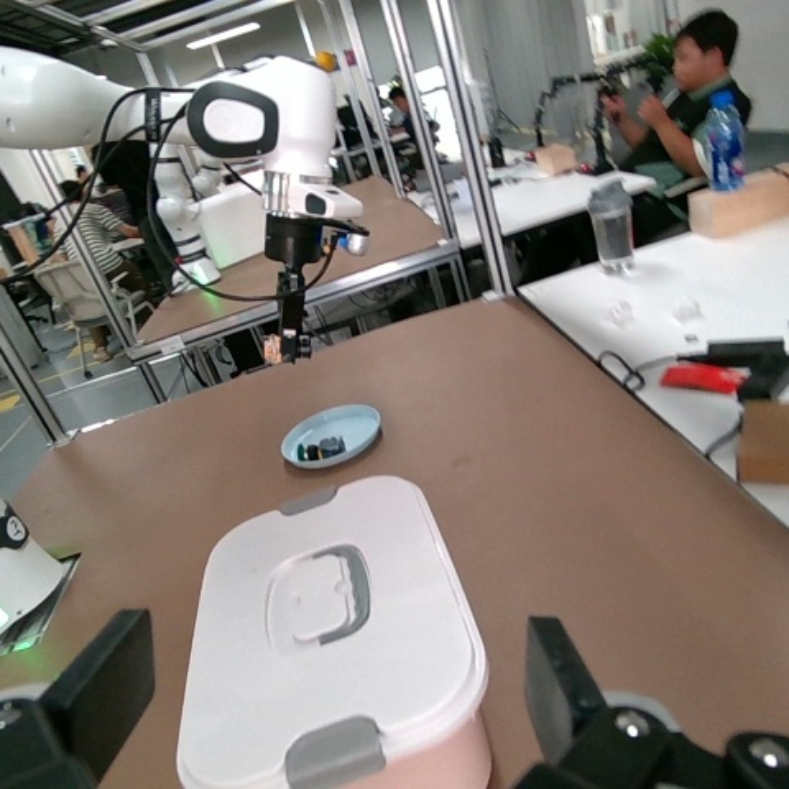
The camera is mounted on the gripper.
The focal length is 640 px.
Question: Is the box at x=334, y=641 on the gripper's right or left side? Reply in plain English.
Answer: To center on the box at x=334, y=641, the arm must translate left.

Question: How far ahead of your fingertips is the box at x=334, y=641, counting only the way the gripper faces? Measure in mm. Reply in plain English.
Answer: The approach-axis offset between the TCP and the box at x=334, y=641 is 325 mm.

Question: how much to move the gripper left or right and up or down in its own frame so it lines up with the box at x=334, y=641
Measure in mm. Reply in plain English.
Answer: The in-plane displacement from the gripper axis to the box at x=334, y=641 amounts to 28 mm left and 174 mm down.

